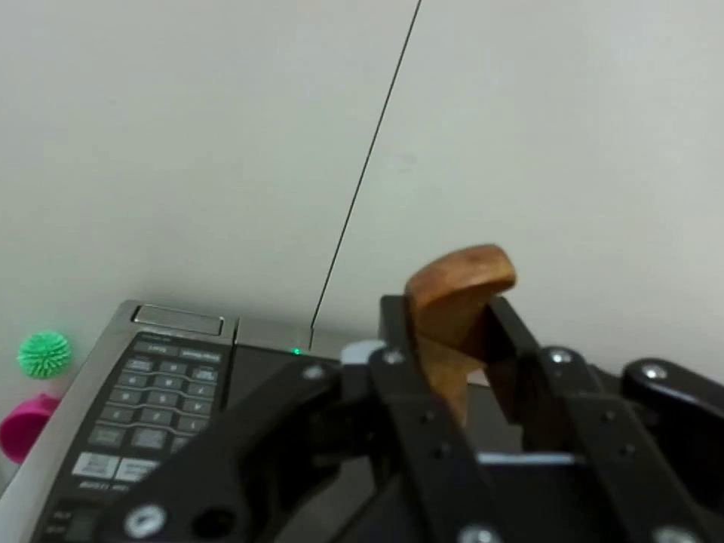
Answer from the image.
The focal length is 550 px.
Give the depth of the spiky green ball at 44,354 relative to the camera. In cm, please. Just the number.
43.8
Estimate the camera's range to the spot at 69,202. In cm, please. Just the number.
41.8
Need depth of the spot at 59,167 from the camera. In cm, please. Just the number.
40.8
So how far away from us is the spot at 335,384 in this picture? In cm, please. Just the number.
12.2
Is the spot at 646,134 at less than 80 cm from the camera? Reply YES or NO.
YES.
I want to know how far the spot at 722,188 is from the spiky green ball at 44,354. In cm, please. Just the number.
58.2
